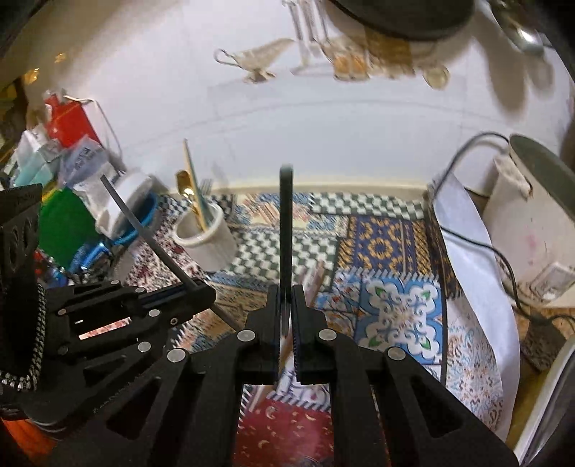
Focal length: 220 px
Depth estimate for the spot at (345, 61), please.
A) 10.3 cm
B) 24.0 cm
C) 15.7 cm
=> B)
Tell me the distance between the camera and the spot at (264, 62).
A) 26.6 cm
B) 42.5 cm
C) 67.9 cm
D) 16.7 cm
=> A)
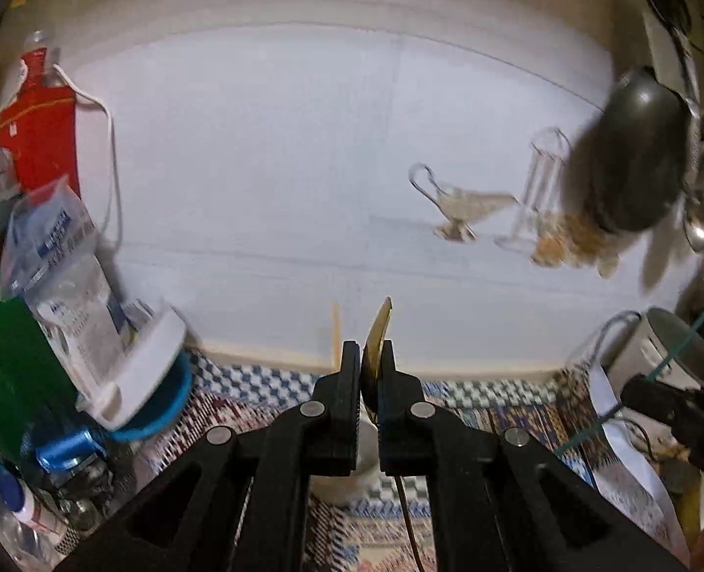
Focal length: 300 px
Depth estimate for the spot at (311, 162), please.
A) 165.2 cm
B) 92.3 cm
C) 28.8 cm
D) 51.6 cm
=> C)
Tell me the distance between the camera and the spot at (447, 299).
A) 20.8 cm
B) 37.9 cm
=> B)
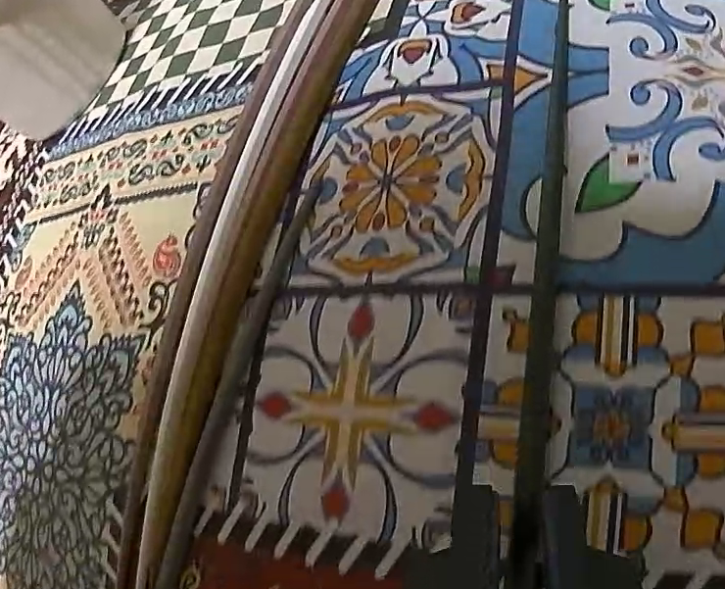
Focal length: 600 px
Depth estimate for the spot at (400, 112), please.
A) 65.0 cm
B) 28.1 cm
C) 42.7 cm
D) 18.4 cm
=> D)
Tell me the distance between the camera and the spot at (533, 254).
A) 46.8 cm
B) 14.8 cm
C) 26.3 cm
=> B)
